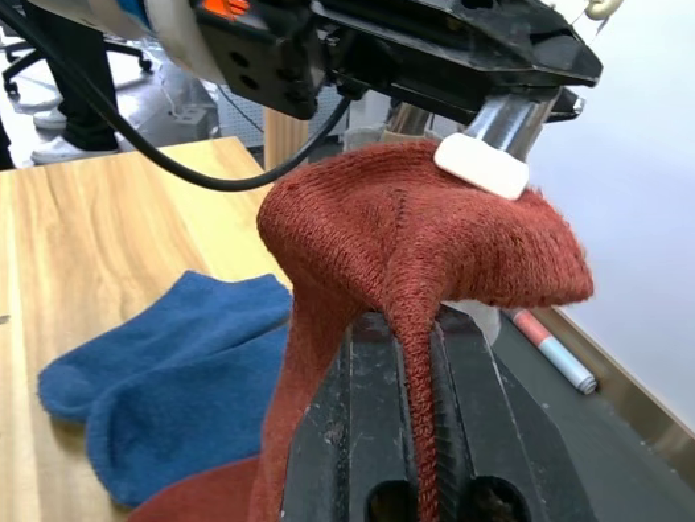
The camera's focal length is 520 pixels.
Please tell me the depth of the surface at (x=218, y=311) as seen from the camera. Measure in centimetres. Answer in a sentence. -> The estimated depth of the surface at (x=218, y=311) from the camera is 36.8 cm.
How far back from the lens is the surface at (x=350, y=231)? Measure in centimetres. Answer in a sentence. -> The distance from the camera to the surface at (x=350, y=231) is 10.3 cm.
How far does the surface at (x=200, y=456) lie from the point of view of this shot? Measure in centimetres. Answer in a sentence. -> The distance between the lens and the surface at (x=200, y=456) is 27.9 cm.
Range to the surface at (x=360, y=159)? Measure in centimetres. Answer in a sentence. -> Relative to the camera, the surface at (x=360, y=159) sits at a depth of 11.6 cm.
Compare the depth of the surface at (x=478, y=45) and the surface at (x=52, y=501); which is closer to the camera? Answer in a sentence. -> Checking the surface at (x=478, y=45) against the surface at (x=52, y=501), the one with less depth is the surface at (x=478, y=45).
